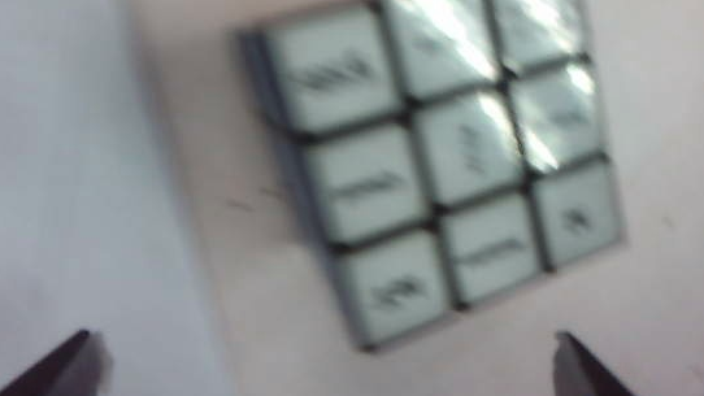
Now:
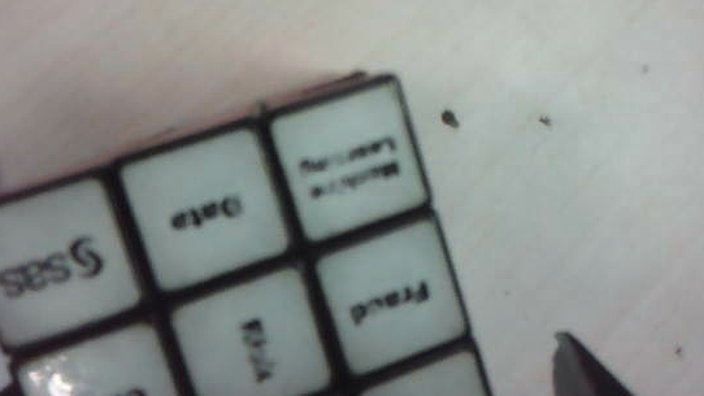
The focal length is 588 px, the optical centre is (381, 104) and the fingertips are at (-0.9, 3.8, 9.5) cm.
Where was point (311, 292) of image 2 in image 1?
[509, 109]
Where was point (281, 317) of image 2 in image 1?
[488, 126]
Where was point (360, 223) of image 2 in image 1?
[545, 60]
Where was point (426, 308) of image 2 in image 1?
[580, 129]
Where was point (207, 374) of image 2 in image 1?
[439, 164]
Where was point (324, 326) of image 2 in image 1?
[516, 135]
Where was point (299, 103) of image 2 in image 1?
out of view
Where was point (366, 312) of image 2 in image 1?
[544, 127]
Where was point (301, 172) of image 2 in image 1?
[508, 16]
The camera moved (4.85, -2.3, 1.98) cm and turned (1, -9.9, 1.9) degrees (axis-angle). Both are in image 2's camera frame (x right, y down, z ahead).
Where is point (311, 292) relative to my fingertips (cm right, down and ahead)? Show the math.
Same point in image 1: (509, 109)
Lens distortion: small
With the camera's turn undone = (509, 109) rotated by (-1, 9.9, -1.9) degrees = (621, 114)
Disparity in x = 621 - 311 = 310 px
Pixels from centre = 621 - 381 = 240 px
Depth = (focal length * move right - pixels from centre * move ahead) / disparity = (588 * 4.85 - 240 * 1.98) / 310 = (2851.8 - 475.2) / 310 = 2376.6 / 310 = 7.7 cm
Right of the camera = (x - centre x) * depth / focal length = (311 - 381) * 7.7 / 588 = -0.9 cm
Down from the camera = (y - centre y) * depth / focal length = (292 - 104) * 7.7 / 588 = 2.5 cm
From the fingertips = (right, down, depth) - fingertips = (-0.9, 2.5, 7.7) - (-0.9, 3.8, 9.5) = (0.0, -1.3, -1.8) cm
Would closing now pinch that exact spot? no
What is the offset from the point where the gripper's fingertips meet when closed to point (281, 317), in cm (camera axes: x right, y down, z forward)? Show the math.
Same point in image 1: (488, 126)
Lens distortion: small
With the camera's turn undone = (488, 126) rotated by (-1, 9.9, -1.9) degrees = (599, 132)
Disparity in x = 599 - 281 = 318 px
Pixels from centre = 599 - 381 = 218 px
Depth = (focal length * move right - pixels from centre * move ahead) / disparity = (588 * 4.85 - 218 * 1.98) / 318 = (2851.8 - 431.64) / 318 = 2420.16 / 318 = 7.6 cm
Right of the camera = (x - centre x) * depth / focal length = (281 - 381) * 7.6 / 588 = -1.3 cm
Down from the camera = (y - centre y) * depth / focal length = (317 - 104) * 7.6 / 588 = 2.8 cm
From the fingertips = (right, down, depth) - fingertips = (-1.3, 2.8, 7.6) - (-0.9, 3.8, 9.5) = (-0.4, -1.0, -1.9) cm
Would closing now pinch that exact spot? no
